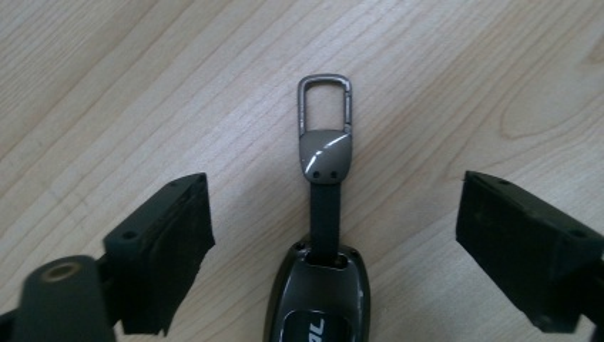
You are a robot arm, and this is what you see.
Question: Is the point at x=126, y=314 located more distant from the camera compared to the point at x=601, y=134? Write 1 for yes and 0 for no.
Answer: 0

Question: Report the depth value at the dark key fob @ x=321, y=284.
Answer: 11.8 centimeters.

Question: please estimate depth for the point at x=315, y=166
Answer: 12.1 centimeters.

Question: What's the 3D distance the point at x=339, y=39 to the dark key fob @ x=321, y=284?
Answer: 9.7 centimeters.

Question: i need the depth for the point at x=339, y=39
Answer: 12.3 centimeters.

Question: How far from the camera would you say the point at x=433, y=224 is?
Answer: 12.9 centimeters.

